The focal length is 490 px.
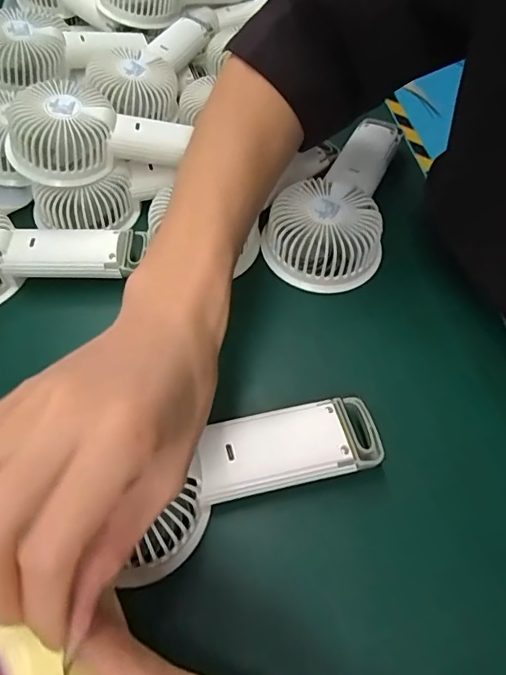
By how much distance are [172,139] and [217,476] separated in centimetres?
25.5

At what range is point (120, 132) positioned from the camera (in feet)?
1.15

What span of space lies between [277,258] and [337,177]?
8.6 centimetres

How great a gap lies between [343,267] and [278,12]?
17.7 cm

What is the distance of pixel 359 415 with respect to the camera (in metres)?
0.31

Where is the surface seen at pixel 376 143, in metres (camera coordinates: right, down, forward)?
(0.104, -0.172, 0.414)

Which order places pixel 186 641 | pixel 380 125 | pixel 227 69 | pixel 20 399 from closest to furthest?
pixel 20 399
pixel 186 641
pixel 227 69
pixel 380 125

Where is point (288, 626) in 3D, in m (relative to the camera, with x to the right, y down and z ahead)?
(0.015, 0.145, 0.294)

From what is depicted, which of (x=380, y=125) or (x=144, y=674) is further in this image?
(x=380, y=125)

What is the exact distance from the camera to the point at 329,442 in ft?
0.96

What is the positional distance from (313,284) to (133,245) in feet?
0.46

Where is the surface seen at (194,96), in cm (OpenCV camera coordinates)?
(-5.6, -22.9, 42.3)

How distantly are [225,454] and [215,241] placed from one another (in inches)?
4.58

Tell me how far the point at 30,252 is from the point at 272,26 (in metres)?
0.23

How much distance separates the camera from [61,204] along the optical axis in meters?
0.35

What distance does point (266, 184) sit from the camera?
297 millimetres

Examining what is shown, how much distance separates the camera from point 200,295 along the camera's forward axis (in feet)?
0.78

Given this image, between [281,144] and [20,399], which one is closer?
[20,399]

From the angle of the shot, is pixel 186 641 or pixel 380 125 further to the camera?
pixel 380 125

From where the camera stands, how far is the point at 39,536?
160 millimetres

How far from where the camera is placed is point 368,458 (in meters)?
0.30

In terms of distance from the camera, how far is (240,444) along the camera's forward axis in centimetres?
28.7

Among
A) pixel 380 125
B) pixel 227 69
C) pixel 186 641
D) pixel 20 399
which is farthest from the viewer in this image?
pixel 380 125
